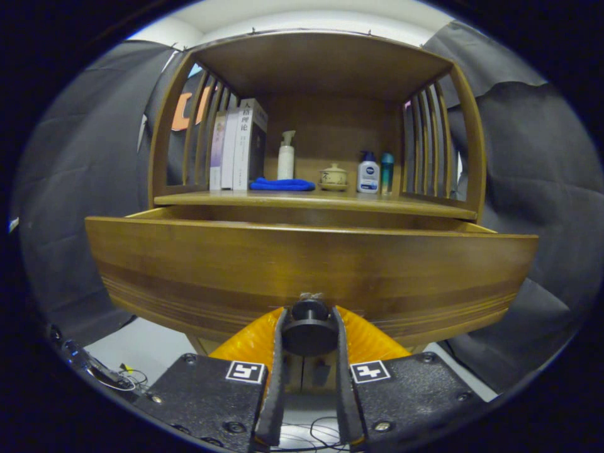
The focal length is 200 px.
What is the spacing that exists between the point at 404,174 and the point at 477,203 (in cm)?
33.3

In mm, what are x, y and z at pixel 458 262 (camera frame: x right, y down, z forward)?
(135, 35, 134)

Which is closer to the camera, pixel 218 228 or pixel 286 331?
pixel 286 331

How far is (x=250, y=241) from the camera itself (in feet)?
0.459

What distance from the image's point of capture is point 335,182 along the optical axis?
1.679ft

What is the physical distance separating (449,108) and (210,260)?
4.005ft

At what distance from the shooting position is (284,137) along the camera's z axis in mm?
535

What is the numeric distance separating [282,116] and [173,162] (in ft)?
2.227

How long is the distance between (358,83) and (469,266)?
58.1 cm

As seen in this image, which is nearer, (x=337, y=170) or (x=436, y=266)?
(x=436, y=266)

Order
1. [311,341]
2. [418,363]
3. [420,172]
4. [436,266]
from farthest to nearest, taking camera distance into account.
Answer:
1. [420,172]
2. [436,266]
3. [311,341]
4. [418,363]

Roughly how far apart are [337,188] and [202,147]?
364 mm

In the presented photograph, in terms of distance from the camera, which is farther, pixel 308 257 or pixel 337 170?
pixel 337 170

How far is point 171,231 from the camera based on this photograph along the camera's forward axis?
0.465ft

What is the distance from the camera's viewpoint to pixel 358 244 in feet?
0.447

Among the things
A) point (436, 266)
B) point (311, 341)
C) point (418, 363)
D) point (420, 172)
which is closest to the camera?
point (418, 363)

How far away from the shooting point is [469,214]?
240mm

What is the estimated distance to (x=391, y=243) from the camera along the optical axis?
0.135 metres

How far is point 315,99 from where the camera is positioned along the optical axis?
1.714ft

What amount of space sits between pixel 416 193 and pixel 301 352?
1.661ft

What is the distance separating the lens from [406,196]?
1.674ft

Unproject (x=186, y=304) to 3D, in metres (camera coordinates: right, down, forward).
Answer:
(-0.111, 0.084, 0.156)

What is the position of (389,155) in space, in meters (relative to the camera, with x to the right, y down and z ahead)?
(0.256, -0.244, 0.524)
